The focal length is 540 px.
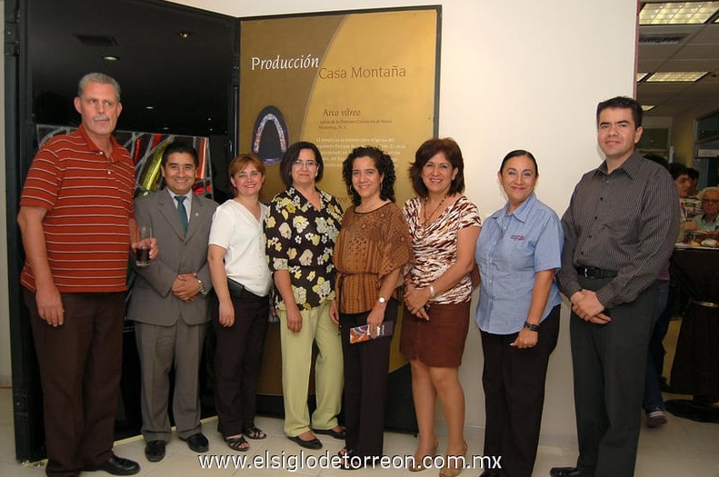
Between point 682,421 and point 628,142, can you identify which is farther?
point 682,421

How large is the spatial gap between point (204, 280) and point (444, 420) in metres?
1.71

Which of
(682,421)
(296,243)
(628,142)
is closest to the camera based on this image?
(628,142)

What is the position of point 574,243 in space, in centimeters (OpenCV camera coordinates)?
(103, 2, 261)

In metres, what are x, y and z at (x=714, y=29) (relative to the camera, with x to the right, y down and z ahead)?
(4.00, -2.36, 6.18)

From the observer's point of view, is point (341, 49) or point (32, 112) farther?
point (341, 49)

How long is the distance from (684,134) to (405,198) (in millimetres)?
10611

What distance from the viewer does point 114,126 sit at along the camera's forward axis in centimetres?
271

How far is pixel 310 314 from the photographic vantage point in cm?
305

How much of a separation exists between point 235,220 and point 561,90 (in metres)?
2.03

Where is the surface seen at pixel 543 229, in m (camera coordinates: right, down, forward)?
(0.84, -0.04, 2.49)

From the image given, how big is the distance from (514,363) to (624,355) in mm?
470

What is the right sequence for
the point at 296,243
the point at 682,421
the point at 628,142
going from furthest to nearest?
the point at 682,421 > the point at 296,243 > the point at 628,142

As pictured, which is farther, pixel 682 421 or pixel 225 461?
pixel 682 421

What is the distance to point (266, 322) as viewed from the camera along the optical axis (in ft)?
10.6

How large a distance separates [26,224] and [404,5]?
244 centimetres

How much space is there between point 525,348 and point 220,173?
2143 mm

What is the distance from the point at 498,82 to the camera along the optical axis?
3252 millimetres

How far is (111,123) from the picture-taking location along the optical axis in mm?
2672

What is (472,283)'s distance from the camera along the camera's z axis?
9.26 ft

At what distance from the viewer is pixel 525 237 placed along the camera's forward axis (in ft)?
8.22

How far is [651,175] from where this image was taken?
2395 millimetres

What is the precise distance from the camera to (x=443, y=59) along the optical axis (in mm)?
3316
